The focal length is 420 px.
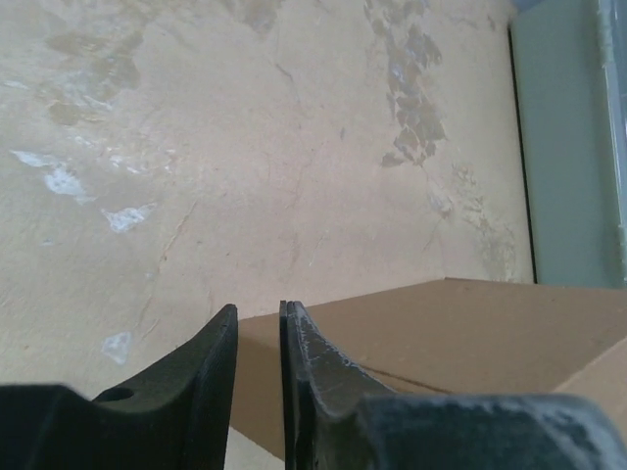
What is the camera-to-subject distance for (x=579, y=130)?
20.34 inches

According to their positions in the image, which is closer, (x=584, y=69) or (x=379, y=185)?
(x=379, y=185)

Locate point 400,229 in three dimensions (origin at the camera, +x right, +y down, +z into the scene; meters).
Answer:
(0.079, -0.005, 0.395)

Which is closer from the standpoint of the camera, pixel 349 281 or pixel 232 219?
pixel 232 219

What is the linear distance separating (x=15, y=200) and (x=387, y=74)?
1.061 feet

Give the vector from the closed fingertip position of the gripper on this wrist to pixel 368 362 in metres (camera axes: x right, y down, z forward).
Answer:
(0.043, 0.034, 0.049)

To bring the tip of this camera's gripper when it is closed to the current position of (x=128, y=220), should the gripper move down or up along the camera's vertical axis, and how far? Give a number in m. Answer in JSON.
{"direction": "up", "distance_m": 0.034}

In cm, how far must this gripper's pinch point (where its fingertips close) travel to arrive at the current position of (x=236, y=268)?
13.2

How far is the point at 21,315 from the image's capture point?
7.53 inches

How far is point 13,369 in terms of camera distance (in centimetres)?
18.8

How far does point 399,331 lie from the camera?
0.804 ft

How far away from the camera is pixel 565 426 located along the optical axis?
34 mm

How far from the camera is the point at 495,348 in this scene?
0.206 metres

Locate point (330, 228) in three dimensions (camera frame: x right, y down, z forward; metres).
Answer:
(0.013, -0.005, 0.334)

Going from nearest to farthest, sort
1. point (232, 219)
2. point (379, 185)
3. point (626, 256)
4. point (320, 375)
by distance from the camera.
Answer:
point (320, 375), point (232, 219), point (379, 185), point (626, 256)

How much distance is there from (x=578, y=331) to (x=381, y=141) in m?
0.224

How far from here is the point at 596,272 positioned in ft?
1.707

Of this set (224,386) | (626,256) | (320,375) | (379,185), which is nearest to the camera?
(320,375)

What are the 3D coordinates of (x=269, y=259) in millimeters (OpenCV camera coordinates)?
(-31, 17, 292)

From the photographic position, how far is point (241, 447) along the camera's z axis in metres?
0.268

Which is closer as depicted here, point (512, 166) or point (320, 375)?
point (320, 375)

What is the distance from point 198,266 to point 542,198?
1.592ft

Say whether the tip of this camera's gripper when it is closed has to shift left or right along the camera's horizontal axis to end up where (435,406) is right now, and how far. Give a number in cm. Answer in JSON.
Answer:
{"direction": "right", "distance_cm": 2.7}

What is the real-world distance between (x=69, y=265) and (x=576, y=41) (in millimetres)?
580

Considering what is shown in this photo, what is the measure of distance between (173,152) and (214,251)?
2.58 inches

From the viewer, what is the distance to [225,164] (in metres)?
0.273
